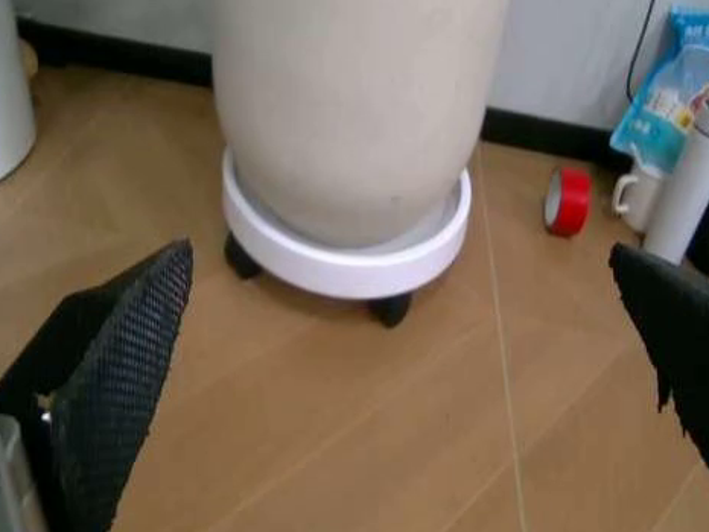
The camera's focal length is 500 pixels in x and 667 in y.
| distance camera to the spot at pixel (263, 361) | 665 mm. |
| the big white pot at (346, 47) z-depth | 499 mm. |
| closer one (the spot at pixel (565, 53), the spot at pixel (437, 511)) | The spot at pixel (437, 511). |
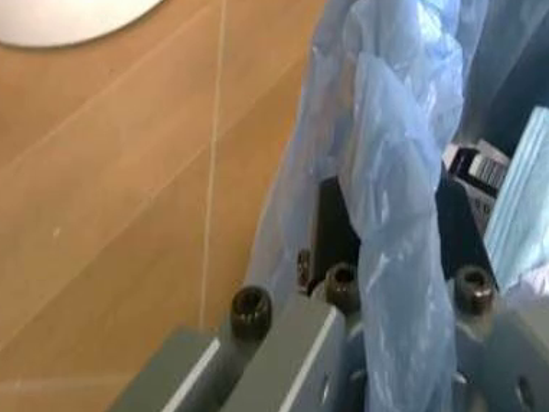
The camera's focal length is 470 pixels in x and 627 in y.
| distance camera to the spot at pixel (137, 258) | 490 mm. |
| the spot at pixel (226, 66) z-depth | 590 mm. |
| closer one (the spot at pixel (170, 280), the spot at pixel (65, 38)) | The spot at pixel (170, 280). |
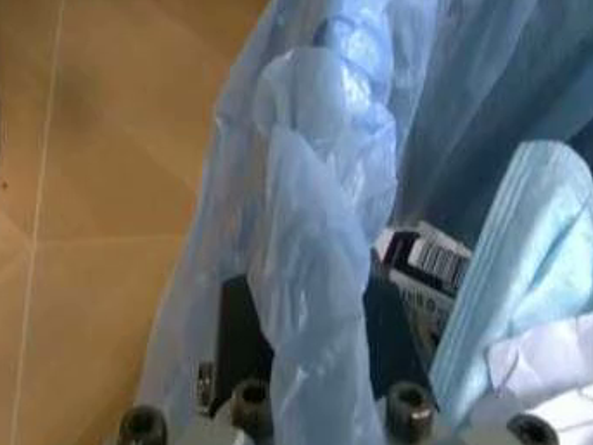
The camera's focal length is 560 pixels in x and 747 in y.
| distance camera to the spot at pixel (57, 97) | 609 mm. |
| the spot at pixel (448, 101) z-depth | 213 mm. |
| closer one (the spot at pixel (561, 279), the spot at pixel (503, 139)) | The spot at pixel (561, 279). |
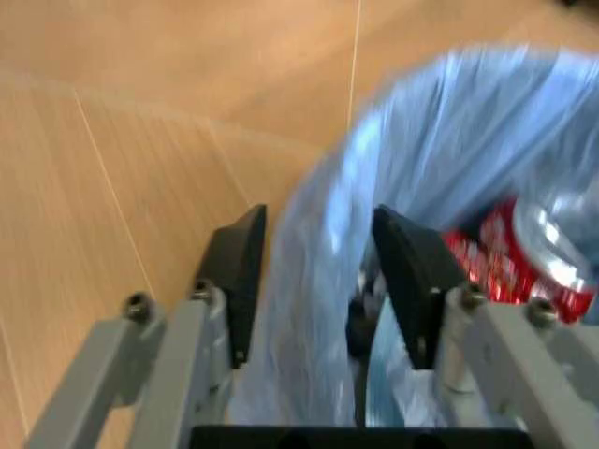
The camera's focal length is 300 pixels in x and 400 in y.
| distance camera to the crinkly light-blue bag at (440, 150) | 191 mm. |
| the crushed red can at (510, 256) z-depth | 203 mm. |
| closer one (the spot at pixel (17, 377), the spot at pixel (190, 62)) | The spot at pixel (17, 377). |
